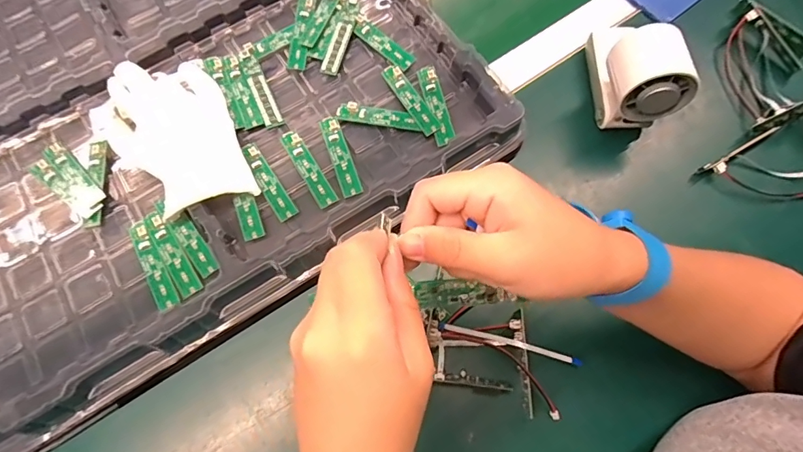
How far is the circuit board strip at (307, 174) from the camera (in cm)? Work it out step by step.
Endpoints: (287, 132), (330, 205)
Physical size: about 7.6 cm
Size in the image = sqrt((330 - 287)^2 + (205 - 132)^2) = 85 px
Focal length: about 440 px
Distance from the camera = focal length * physical size / size in the image = 440 * 7.6 / 85 = 39.3 cm
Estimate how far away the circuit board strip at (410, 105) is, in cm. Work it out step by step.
Endpoints: (388, 66), (435, 132)
Physical size: about 7.6 cm
Size in the image = sqrt((435 - 388)^2 + (132 - 66)^2) = 81 px
Distance from the camera = focal length * physical size / size in the image = 440 * 7.6 / 81 = 41.3 cm
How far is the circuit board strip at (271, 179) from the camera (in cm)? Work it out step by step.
Endpoints: (244, 146), (290, 218)
Physical size: about 7.6 cm
Size in the image = sqrt((290 - 244)^2 + (218 - 146)^2) = 85 px
Distance from the camera = focal length * physical size / size in the image = 440 * 7.6 / 85 = 39.3 cm
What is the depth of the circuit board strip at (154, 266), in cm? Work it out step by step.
Endpoints: (134, 223), (171, 309)
Physical size: about 7.8 cm
Size in the image = sqrt((171 - 134)^2 + (309 - 223)^2) = 94 px
Distance from the camera = focal length * physical size / size in the image = 440 * 7.8 / 94 = 36.5 cm
